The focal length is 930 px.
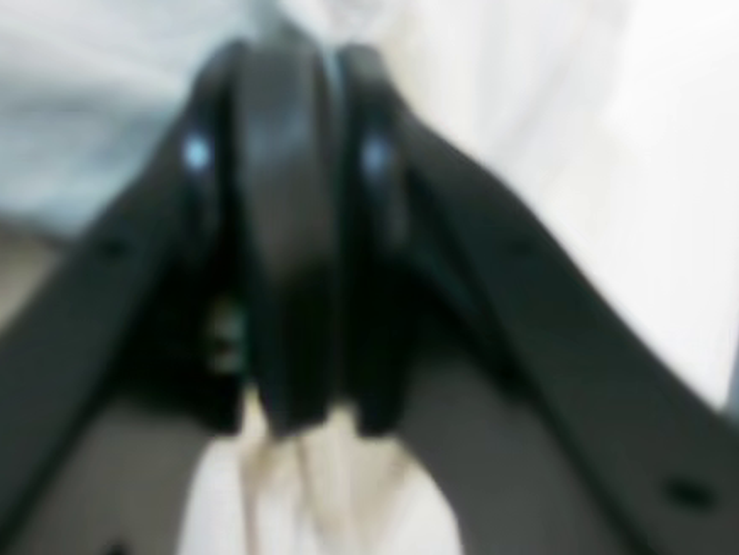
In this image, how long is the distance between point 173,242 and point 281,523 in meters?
0.125

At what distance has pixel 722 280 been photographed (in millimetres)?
240

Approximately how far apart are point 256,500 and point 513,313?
0.429 ft

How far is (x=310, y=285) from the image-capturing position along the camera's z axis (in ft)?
0.307

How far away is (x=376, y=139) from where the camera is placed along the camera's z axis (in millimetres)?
99

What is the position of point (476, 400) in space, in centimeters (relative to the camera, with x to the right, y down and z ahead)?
(0.9, 1.0, 8.3)

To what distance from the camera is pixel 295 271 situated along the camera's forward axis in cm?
9.3

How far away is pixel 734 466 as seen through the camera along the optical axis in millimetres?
65

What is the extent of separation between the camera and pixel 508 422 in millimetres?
76

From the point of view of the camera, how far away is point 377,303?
0.325ft

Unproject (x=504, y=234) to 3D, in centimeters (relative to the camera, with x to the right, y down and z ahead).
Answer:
(1.3, -0.4, 8.8)

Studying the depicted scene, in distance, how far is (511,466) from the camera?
3.02 inches

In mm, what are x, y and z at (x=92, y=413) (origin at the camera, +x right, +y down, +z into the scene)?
(-20, 10, 68)

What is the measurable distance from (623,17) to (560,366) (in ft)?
0.546

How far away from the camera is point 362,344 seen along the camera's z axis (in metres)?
0.101

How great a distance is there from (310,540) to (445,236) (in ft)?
0.430

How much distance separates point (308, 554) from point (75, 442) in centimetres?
14.7
